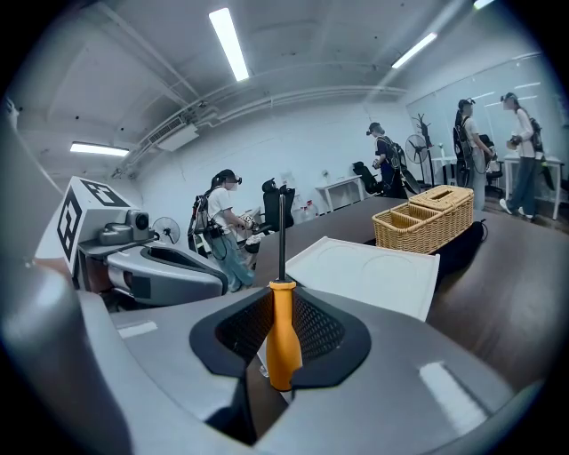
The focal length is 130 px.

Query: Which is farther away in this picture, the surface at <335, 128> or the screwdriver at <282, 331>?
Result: The surface at <335, 128>
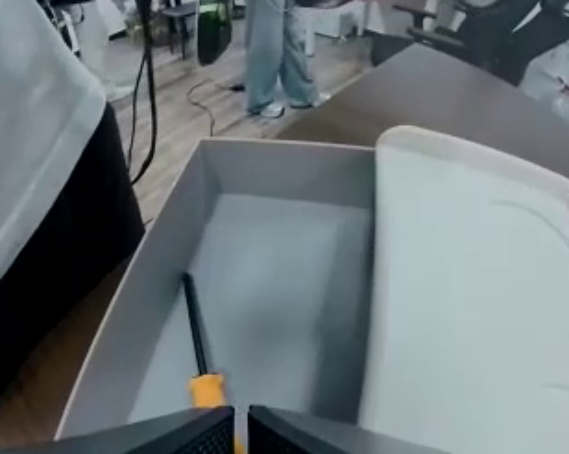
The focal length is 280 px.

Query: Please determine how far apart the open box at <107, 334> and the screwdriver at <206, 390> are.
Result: 0.2 ft
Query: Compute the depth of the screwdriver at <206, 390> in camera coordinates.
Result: 0.4 ft
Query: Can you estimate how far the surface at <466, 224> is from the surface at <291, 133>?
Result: 0.7 ft
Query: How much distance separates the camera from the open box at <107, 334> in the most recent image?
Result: 0.4 ft
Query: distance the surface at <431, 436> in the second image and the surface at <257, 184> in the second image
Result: 0.6 ft
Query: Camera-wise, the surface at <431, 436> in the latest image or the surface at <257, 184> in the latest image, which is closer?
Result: The surface at <431, 436> in the latest image
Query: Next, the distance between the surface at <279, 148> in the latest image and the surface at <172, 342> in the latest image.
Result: 0.5 ft
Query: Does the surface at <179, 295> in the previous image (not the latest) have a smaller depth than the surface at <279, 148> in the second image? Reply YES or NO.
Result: YES
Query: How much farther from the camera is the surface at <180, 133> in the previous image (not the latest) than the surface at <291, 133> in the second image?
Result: 6.0 ft
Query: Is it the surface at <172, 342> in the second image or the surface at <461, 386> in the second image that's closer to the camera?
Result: The surface at <461, 386> in the second image
